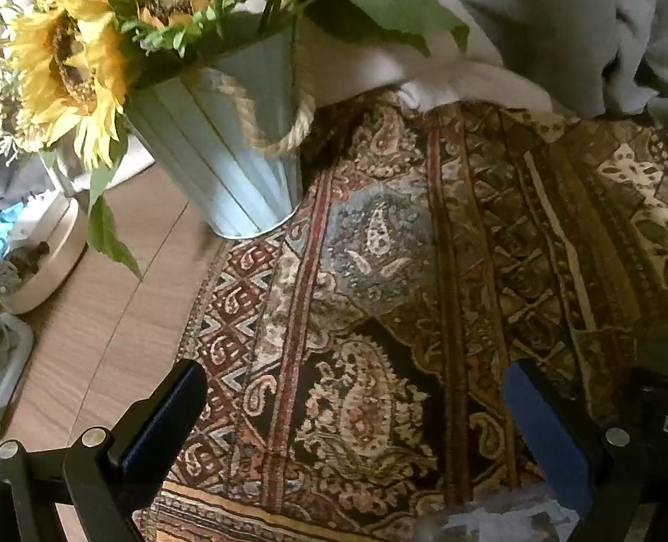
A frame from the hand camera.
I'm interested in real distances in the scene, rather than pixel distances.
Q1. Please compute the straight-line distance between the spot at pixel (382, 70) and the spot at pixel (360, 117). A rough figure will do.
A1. about 62 millimeters

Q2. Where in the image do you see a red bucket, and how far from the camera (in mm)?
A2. I can't answer that: there isn't a red bucket in the photo.

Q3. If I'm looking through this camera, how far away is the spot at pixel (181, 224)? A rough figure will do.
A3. about 337 millimeters

